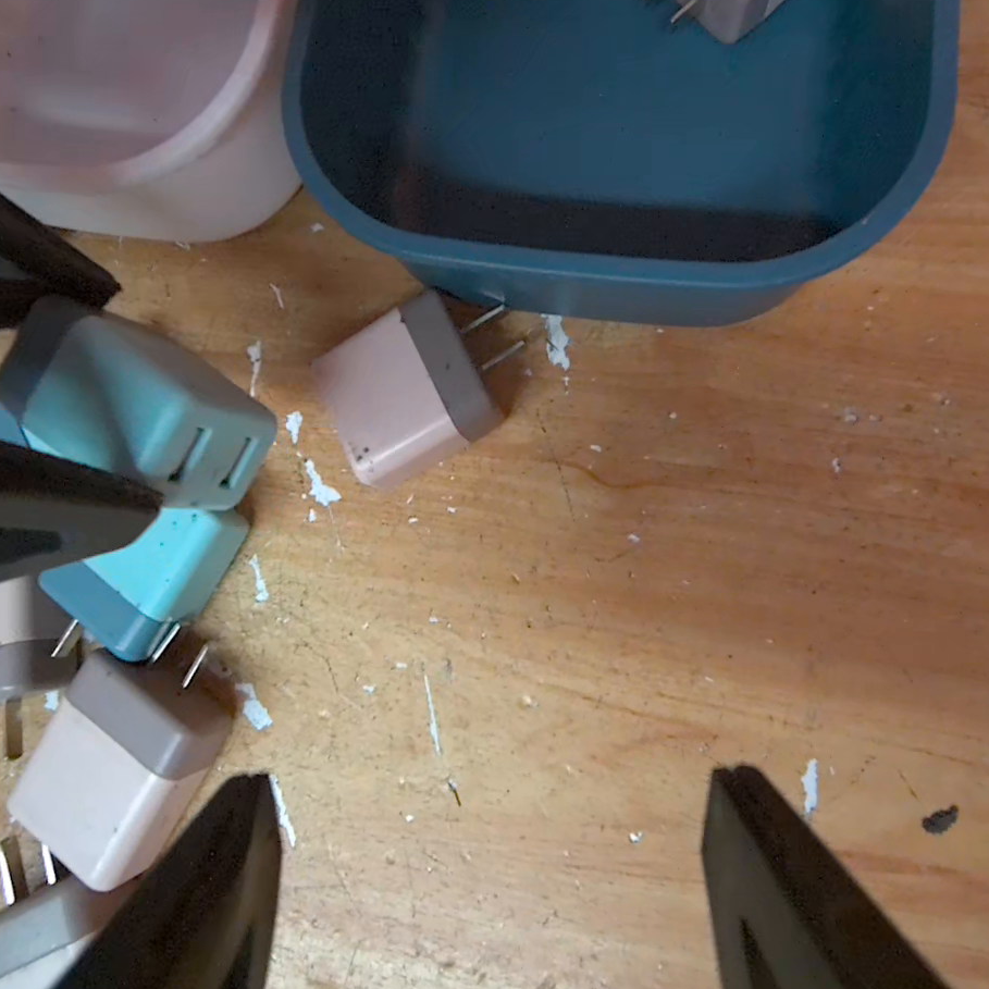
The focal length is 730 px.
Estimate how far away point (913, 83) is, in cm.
17.6
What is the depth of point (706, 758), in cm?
20.2
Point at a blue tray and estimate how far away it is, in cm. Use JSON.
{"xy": [581, 162], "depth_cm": 24.7}
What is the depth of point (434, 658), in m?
0.219
